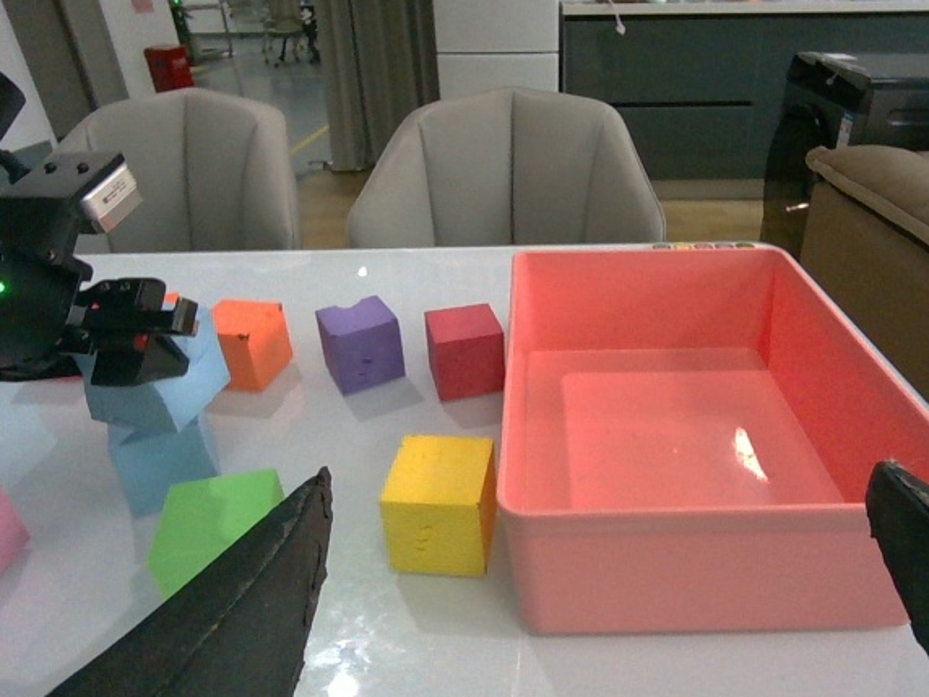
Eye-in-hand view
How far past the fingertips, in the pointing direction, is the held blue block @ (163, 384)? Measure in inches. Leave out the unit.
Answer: 9.7
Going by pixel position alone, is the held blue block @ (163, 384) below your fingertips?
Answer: no
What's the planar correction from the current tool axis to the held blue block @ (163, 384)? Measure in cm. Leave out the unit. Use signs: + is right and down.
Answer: [-22.5, 14.8]
